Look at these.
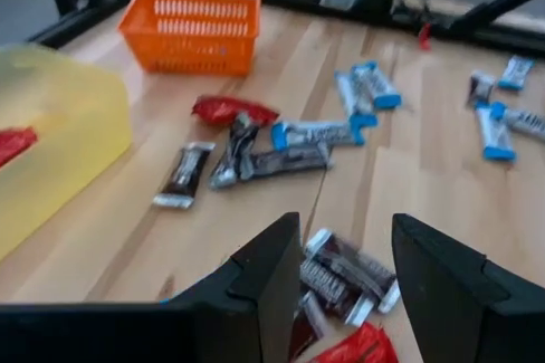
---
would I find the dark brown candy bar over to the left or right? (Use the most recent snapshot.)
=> Right.
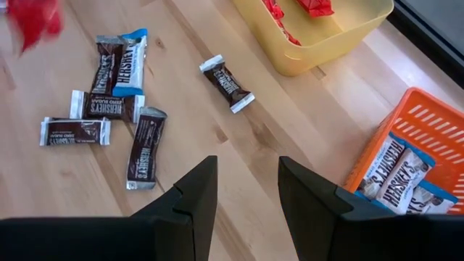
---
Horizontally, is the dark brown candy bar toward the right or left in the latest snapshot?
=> Left.
